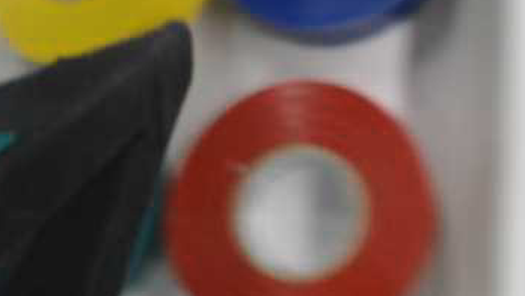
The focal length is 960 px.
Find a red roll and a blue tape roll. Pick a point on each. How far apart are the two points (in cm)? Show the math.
Red roll: pixel (328, 118), depth ≈ 26.3 cm
Blue tape roll: pixel (335, 2), depth ≈ 27.2 cm
Difference in the image plane ≈ 3.2 cm
Depth difference = 27.2 - 26.3 = 0.9 cm
Distance = √(difference in the image plane² + depth difference²) = √(3.2² + 0.9²) = 3.3 cm
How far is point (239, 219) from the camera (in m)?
0.26
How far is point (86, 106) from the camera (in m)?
0.12
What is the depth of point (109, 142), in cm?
12.9
